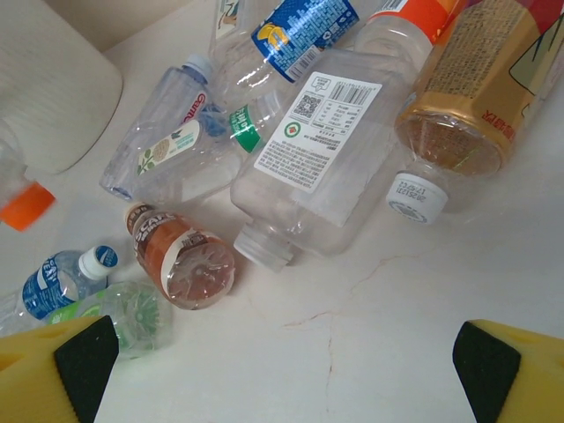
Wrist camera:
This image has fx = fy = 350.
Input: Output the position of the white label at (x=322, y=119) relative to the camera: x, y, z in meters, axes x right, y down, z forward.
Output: [0.028, -0.063, 0.236]
